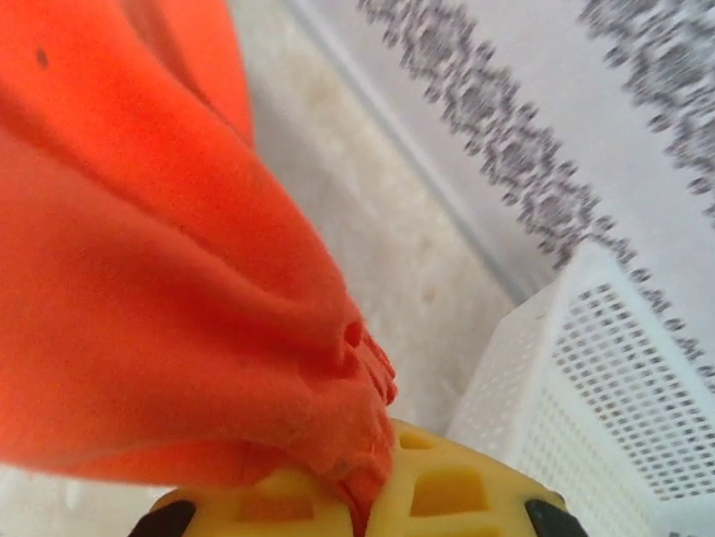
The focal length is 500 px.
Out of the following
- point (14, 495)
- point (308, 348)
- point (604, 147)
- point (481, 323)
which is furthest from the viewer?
point (481, 323)

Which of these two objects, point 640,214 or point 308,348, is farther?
point 640,214

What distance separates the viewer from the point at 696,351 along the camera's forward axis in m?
0.46

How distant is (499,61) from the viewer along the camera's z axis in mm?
394

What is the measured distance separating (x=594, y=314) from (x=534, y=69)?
20.6 cm

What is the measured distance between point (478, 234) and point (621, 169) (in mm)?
135

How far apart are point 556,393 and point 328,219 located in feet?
0.89

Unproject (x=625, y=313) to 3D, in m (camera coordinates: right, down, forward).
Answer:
(0.222, 0.037, 0.414)

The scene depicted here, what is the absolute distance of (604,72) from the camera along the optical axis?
0.36 m

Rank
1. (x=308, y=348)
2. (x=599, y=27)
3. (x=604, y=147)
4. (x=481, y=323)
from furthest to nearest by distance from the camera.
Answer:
(x=481, y=323)
(x=604, y=147)
(x=599, y=27)
(x=308, y=348)

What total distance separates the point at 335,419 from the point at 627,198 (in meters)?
0.42

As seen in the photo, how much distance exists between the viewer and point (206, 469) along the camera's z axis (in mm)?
66

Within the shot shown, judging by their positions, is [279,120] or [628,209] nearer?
[279,120]

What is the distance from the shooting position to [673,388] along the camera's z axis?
0.43 meters

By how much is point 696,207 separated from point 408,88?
253mm

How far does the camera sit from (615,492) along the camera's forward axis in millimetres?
475

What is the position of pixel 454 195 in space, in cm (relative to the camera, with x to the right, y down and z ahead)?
(9.3, -6.9, 47.5)

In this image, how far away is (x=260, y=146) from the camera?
1.151ft

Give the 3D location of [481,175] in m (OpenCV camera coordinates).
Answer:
(0.114, -0.086, 0.460)

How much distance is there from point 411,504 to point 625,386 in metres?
0.45

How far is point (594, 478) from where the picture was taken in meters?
0.46

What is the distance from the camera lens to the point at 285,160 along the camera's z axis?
36.2cm

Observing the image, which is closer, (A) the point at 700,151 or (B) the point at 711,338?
(A) the point at 700,151
